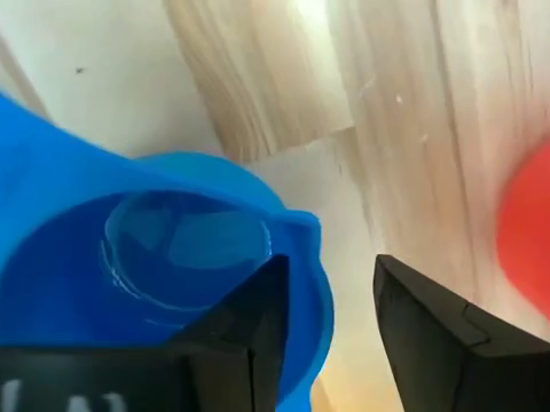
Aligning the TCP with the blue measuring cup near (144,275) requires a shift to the left.
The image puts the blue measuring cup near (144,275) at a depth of 12 cm.
